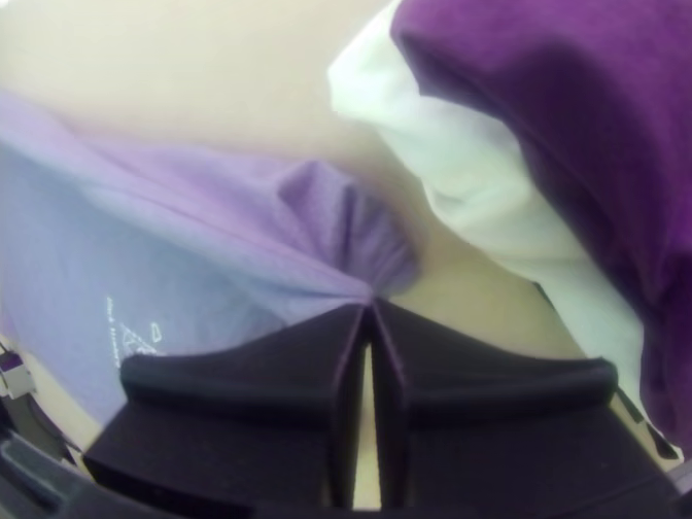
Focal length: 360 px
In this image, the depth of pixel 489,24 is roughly 5.8 cm.
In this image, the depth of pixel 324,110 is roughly 17.7 cm.
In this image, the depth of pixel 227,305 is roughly 21.3 cm.
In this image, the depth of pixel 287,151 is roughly 18.8 cm.
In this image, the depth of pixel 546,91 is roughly 5.9 cm.
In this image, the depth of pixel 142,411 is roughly 4.1 cm.
